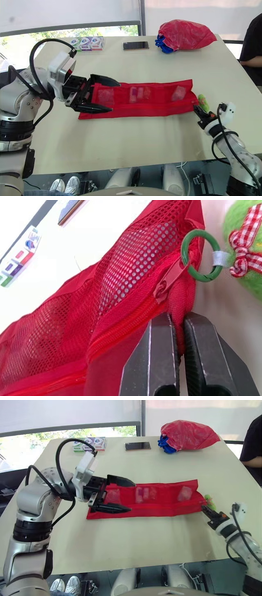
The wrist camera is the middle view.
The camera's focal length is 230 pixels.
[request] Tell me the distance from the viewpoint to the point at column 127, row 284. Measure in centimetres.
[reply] 14.0 cm
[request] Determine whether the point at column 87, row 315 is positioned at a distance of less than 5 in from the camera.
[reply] no
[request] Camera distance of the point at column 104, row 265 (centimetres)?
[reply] 16.9 cm
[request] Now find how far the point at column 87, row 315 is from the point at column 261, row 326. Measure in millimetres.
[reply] 130 mm
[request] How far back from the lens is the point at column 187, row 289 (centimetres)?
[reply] 9.6 cm
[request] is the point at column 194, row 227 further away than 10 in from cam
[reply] no
